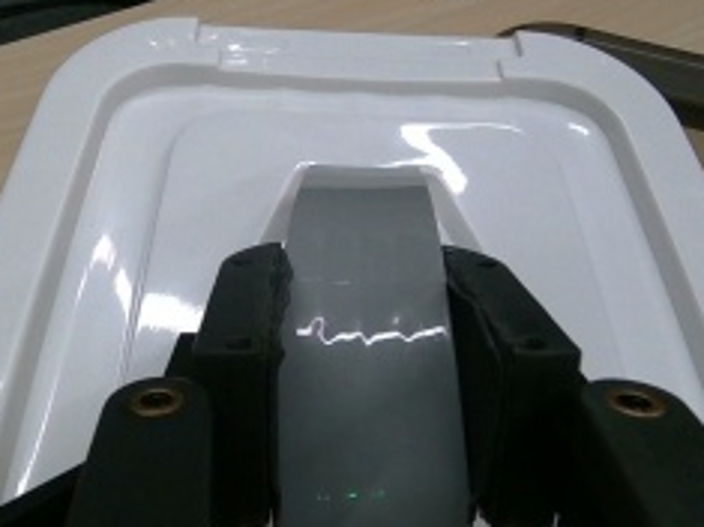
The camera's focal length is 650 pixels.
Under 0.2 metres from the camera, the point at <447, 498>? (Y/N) Y
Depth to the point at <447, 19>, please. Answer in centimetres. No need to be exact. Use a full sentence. The camera is separated from the point at <447, 19> by 50 centimetres.
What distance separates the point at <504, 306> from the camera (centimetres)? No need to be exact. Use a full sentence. From the lens, the point at <504, 306> is about 9 centimetres away.
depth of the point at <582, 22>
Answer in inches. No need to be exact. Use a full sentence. The point at <582, 22> lies at roughly 20 inches from the camera.
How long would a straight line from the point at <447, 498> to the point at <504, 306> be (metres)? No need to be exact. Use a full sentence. The actual distance between the point at <447, 498> and the point at <504, 306> is close to 0.03 metres.
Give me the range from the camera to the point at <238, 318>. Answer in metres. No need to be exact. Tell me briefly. The point at <238, 318> is at a depth of 0.08 metres.
